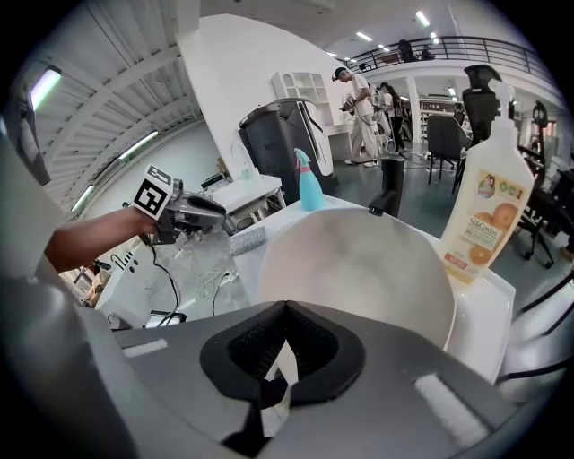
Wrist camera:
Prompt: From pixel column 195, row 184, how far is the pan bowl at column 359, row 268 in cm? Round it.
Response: Around 474cm.

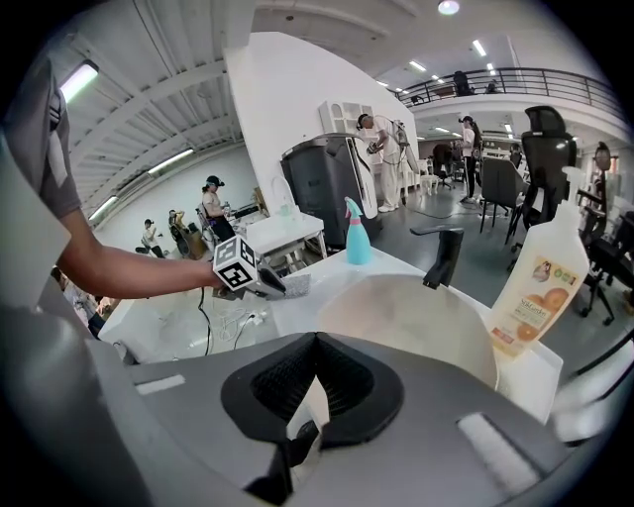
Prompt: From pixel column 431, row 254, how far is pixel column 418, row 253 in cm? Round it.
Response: Around 12cm.

